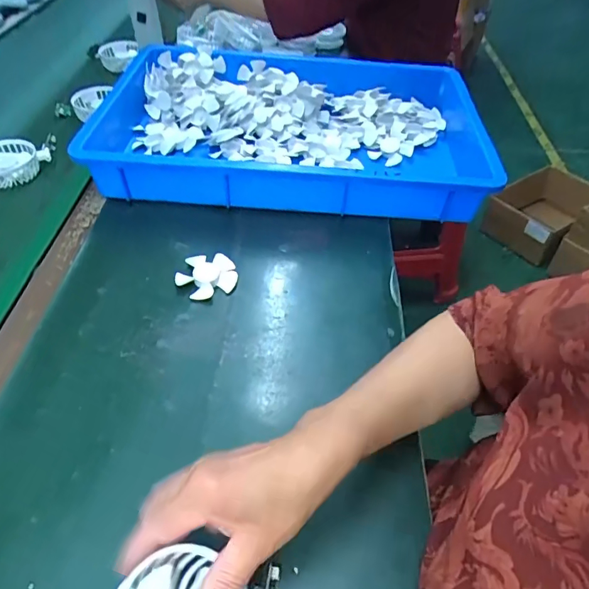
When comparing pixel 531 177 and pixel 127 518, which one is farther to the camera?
pixel 531 177

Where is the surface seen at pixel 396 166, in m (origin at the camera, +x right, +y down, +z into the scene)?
(0.163, -0.205, 0.720)

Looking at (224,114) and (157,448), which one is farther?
(224,114)

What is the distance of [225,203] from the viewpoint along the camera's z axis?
2.059 ft

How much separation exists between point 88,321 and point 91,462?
0.164m

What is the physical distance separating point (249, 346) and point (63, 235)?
302 mm

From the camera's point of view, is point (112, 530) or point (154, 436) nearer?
point (112, 530)

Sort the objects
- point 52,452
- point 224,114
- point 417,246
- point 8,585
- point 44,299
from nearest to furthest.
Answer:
point 8,585, point 52,452, point 44,299, point 224,114, point 417,246

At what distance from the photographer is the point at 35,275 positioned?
540mm

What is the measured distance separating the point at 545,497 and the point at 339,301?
333mm

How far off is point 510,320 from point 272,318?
0.254 m

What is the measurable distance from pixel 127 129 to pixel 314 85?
324mm

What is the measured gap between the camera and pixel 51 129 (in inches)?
30.21

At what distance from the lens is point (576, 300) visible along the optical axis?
290 millimetres

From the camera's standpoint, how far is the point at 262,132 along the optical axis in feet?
2.427

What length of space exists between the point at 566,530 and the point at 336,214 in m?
0.468

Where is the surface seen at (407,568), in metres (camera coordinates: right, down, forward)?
(0.087, 0.211, 0.347)

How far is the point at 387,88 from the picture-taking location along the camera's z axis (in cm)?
80.3

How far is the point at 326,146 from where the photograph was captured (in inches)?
28.71

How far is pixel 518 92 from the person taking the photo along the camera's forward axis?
240.9cm

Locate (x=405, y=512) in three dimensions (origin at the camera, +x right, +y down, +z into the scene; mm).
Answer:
(91, 178, 369)

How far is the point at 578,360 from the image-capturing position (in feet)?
0.846

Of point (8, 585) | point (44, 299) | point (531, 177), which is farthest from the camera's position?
point (531, 177)
